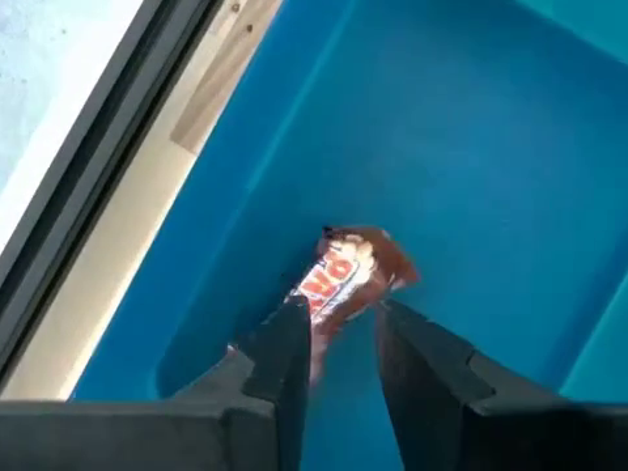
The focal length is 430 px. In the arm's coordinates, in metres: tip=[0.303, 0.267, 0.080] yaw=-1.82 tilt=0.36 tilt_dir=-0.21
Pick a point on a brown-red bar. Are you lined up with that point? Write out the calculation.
Brown-red bar: at (343, 278)
Where the gripper would land: (333, 291)
Gap right in the image ≈ 0.004 m
Gap up in the image ≈ 0.006 m
Image right, in the arm's axes = (cos(yaw), sin(yaw)) = (cos(-1.82), sin(-1.82)) = (-0.247, -0.969)
Image up, in the arm's axes = (-sin(yaw), cos(yaw)) = (0.969, -0.247)
Move = gap right × image right + gap up × image up = 0.004 × (-0.247, -0.969) + 0.006 × (0.969, -0.247) = (0.005, -0.005) m
Target = tip + move = (0.303, 0.267) + (0.005, -0.005) = (0.308, 0.262) m
Length of the move = √(0.005² + (-0.005)²) = 0.007 m
Lined up (within 0.02 m)? 0.007 < 0.02, so yes
